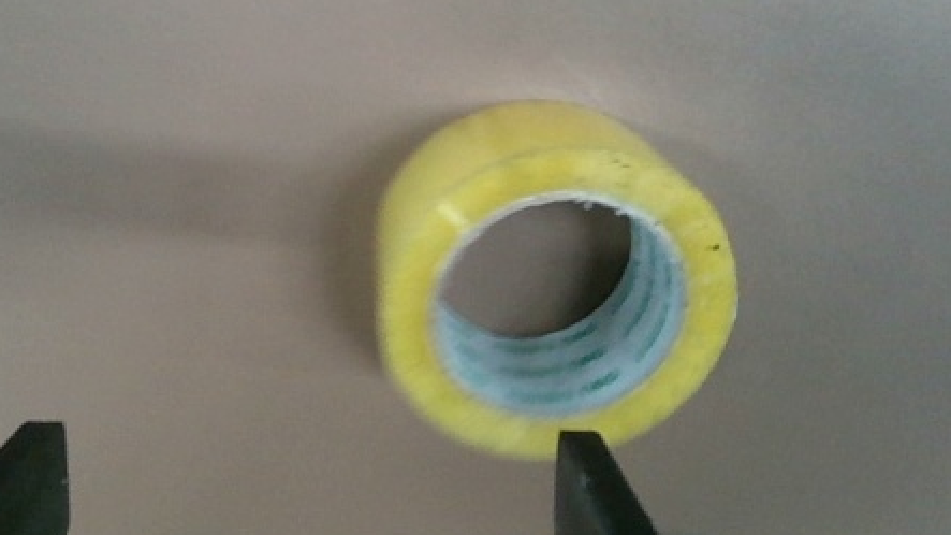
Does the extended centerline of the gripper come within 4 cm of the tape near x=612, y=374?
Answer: nope
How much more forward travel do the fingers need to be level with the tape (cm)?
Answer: about 10.9 cm
